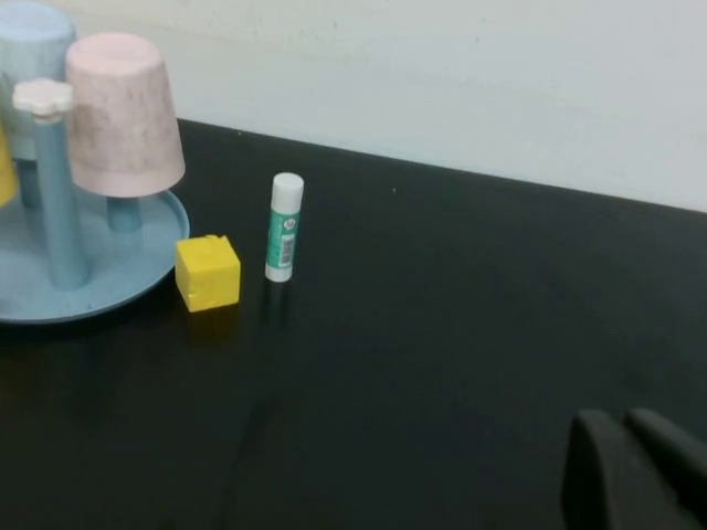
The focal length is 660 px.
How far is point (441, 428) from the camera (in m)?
0.37
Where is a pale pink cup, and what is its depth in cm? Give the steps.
Location: (124, 133)
Edge pixels: (107, 34), (132, 196)
Apparent size = √((132 − 107)² + (196 − 34)²) = 164 px
Physical size ≈ 9.2 cm
Distance = focal length × physical size / apparent size = 660 × 9.2 / 164 = 37.0 cm
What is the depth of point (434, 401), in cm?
38.3
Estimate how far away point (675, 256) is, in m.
0.53
